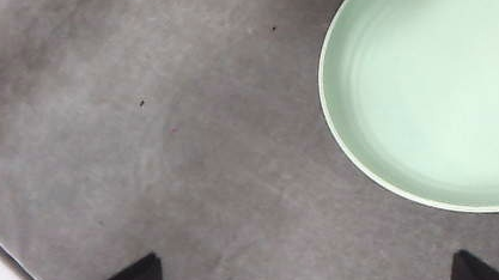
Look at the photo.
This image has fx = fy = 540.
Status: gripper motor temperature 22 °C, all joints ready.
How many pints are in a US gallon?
There are 8 pints in a US gallon.
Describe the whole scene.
A pale green round dish sits on a mottled grey-brown surface, cut off by the right side of the picture. A few tiny dark specks are scattered on the surface. Dark, blurry shapes that look like gripper tips show at the bottom edge.
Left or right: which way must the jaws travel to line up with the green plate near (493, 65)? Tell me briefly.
Right, as far as I can tell.
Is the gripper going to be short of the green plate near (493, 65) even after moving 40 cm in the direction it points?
no
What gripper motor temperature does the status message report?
22 °C
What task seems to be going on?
The task isn't clear, but the gripper is near a green dish and may be about to work with it.
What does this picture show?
It shows a light green round dish on a mottled grey surface, with two dark gripper tips at the bottom edge.
